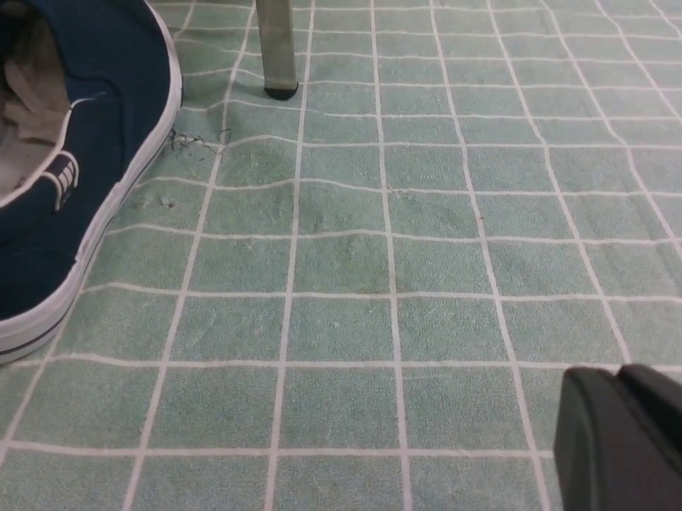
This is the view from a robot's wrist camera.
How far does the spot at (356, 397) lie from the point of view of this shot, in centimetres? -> 25.4 centimetres
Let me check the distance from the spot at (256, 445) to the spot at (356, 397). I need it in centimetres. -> 4.3 centimetres
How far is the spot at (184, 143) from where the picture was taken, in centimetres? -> 38.8 centimetres
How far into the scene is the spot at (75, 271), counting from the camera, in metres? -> 0.278 metres
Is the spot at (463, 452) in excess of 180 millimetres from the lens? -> Yes
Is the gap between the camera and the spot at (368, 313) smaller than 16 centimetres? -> No
